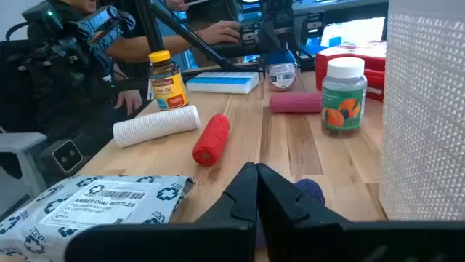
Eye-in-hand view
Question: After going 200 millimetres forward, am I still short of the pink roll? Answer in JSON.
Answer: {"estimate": true}

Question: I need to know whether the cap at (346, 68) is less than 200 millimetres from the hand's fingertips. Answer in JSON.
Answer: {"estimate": false}

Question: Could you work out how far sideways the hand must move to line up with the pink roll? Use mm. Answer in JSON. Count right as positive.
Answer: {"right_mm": 90}

